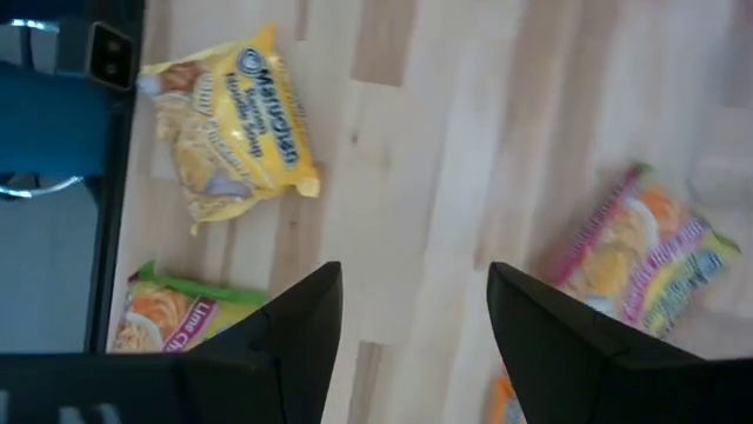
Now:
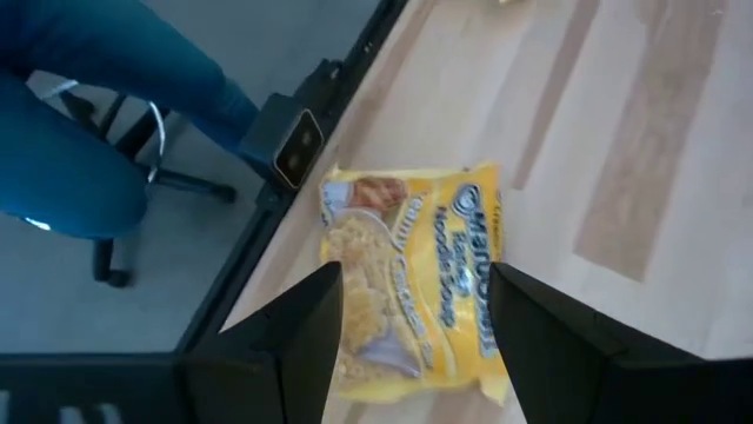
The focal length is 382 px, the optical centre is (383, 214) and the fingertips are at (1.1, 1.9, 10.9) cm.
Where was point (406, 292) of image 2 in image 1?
[221, 143]
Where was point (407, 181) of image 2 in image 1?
[204, 60]
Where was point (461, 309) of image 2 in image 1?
[264, 142]
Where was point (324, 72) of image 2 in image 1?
out of view
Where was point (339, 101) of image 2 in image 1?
[137, 9]
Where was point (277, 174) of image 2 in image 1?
[100, 84]
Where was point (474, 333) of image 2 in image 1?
[278, 156]
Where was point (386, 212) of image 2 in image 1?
[188, 89]
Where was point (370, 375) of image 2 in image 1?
[217, 203]
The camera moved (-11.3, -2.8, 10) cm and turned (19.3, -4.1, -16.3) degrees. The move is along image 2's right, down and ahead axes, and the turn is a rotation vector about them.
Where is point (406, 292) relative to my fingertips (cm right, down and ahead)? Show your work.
In image 1: (221, 143)
Lens distortion: small
Without the rotation = (221, 143) rotated by (-19.3, 4.1, 16.3) degrees = (263, 234)
Parallax in x = 263 - 406 = -143 px
Pixels from centre = 263 - 383 = -120 px
Depth = (focal length × move right - pixels from centre × move ahead) / parallax = (382 × (-11.3) - (-120) × 10) / (-143) = (-4316.6 - (-1200)) / (-143) = -3116.6 / (-143) = 21.8 cm
Right of the camera = (x - centre x) × depth / focal length = (406 - 383) × 21.8 / 382 = 1.3 cm
Down from the camera = (y - centre y) × depth / focal length = (292 - 214) × 21.8 / 382 = 4.5 cm
Offset = (right, down, depth) - fingertips = (1.3, 4.5, 21.8) - (1.1, 1.9, 10.9) = (0.2, 2.6, 10.9) cm
Between the fingers? no
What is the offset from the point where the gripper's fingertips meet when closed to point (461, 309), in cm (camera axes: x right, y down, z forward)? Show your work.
In image 1: (264, 142)
Lens distortion: small
Without the rotation = (264, 142) rotated by (-19.3, 4.1, 16.3) degrees = (301, 245)
Parallax in x = 301 - 461 = -160 px
Pixels from centre = 301 - 383 = -82 px
Depth = (focal length × move right - pixels from centre × move ahead) / parallax = (382 × (-11.3) - (-82) × 10) / (-160) = (-4316.6 - (-820)) / (-160) = -3496.6 / (-160) = 21.9 cm
Right of the camera = (x - centre x) × depth / focal length = (461 - 383) × 21.9 / 382 = 4.5 cm
Down from the camera = (y - centre y) × depth / focal length = (309 - 214) × 21.9 / 382 = 5.4 cm
Offset = (right, down, depth) - fingertips = (4.5, 5.4, 21.9) - (1.1, 1.9, 10.9) = (3.4, 3.5, 11.0) cm
Between the fingers? no
